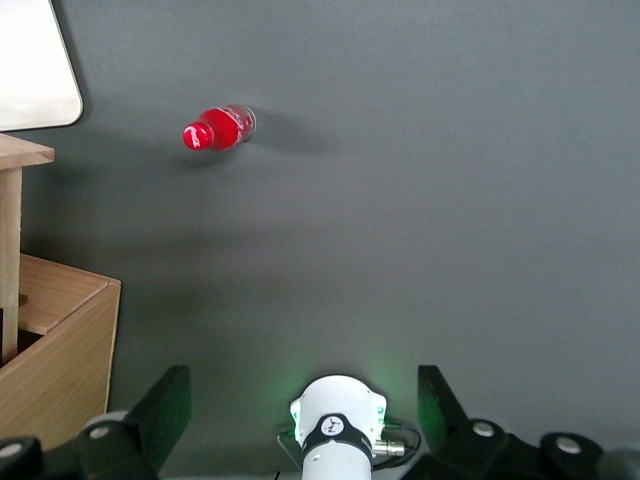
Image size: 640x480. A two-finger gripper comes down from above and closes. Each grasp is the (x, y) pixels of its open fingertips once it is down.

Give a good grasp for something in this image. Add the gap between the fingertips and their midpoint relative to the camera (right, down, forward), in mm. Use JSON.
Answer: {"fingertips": [[201, 110], [220, 155]], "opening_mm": 53, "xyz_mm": [-129, -121, 435]}

